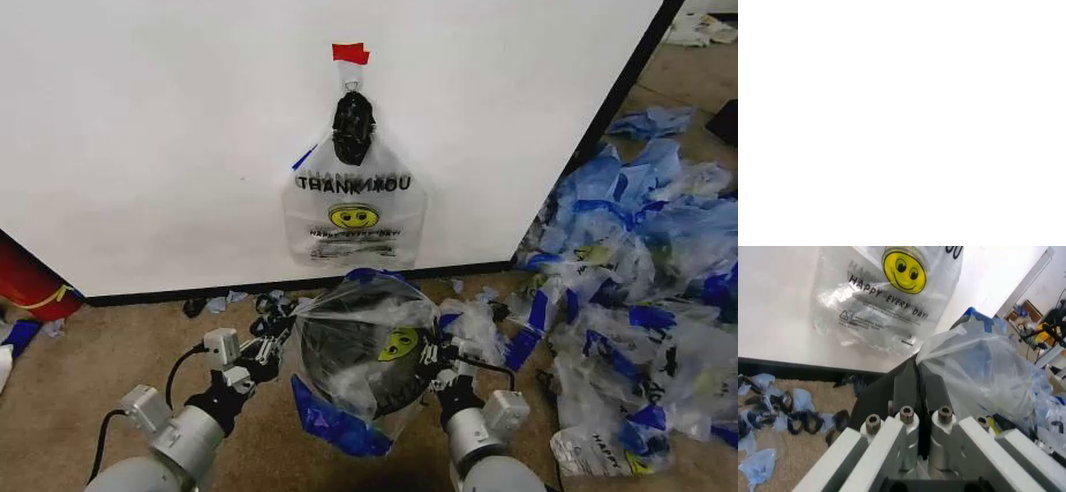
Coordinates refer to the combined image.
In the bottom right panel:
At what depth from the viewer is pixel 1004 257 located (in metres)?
0.52

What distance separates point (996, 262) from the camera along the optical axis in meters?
0.52

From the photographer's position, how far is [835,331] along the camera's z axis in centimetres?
38.5

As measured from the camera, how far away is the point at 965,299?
22.51 inches

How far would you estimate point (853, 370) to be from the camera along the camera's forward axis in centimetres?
58.5

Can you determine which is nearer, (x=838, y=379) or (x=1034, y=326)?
(x=838, y=379)

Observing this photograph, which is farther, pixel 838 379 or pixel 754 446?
pixel 838 379

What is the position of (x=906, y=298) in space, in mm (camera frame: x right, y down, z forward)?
(15, -128, 400)

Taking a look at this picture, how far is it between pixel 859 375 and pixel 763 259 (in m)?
0.36

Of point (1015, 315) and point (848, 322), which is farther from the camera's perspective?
point (1015, 315)

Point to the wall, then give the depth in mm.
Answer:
[774, 302], 362 mm

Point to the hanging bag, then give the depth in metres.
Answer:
[887,297], 0.383 metres

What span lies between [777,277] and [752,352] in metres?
0.18

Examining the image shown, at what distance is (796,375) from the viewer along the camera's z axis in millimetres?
499

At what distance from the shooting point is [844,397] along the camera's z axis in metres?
0.57

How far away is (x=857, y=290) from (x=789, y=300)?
156 mm

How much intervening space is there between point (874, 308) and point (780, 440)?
33.9cm

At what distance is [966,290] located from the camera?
0.55 meters

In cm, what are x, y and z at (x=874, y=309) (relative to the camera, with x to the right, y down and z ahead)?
(-5.9, -10.6, 38.8)
